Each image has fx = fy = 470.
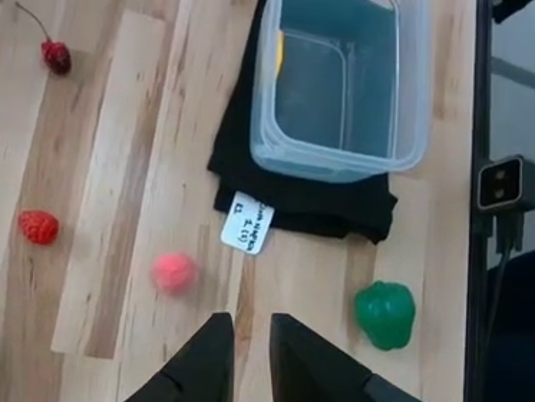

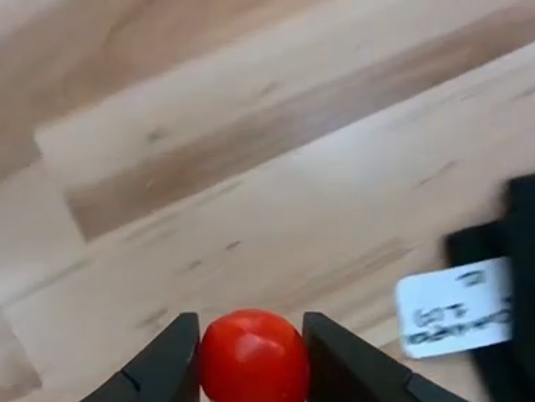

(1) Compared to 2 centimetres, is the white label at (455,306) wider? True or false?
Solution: True.
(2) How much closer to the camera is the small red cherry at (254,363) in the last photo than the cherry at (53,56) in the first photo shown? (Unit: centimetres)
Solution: 25.1 centimetres.
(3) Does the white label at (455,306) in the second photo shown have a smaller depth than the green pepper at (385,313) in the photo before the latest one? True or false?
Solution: True.
